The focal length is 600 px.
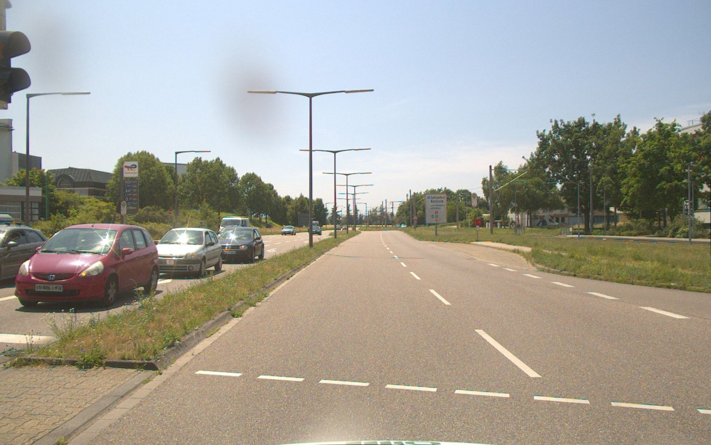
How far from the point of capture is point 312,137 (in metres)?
35.1

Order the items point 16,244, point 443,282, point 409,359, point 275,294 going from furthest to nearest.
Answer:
point 443,282 > point 16,244 > point 275,294 > point 409,359

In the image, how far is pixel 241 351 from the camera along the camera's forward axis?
7.39 m

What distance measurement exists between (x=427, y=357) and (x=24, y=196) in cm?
6113

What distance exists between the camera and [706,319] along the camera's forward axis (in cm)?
1041

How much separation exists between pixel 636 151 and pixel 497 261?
144 ft

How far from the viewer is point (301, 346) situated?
7.72m

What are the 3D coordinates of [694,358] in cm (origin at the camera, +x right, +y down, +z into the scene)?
(399, 159, 716)

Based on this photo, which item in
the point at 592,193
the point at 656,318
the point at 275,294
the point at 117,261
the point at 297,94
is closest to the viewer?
the point at 656,318

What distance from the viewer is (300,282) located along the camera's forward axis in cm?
1678

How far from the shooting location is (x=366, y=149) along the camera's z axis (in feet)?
200

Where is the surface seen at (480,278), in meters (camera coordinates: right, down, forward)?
(3.69, 1.76, 18.46)

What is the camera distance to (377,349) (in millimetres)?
7564

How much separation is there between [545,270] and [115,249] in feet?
53.2

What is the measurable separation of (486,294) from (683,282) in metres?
6.17

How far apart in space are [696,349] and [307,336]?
16.9 ft

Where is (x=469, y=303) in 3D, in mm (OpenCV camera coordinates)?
(2242, 1655, 12368)

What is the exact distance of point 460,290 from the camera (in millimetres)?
14745

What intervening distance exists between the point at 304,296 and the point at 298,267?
315 inches

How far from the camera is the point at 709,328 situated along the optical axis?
9382mm

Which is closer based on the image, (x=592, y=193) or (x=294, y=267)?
(x=294, y=267)

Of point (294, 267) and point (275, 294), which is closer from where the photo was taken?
point (275, 294)

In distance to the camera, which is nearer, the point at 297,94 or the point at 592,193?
the point at 297,94
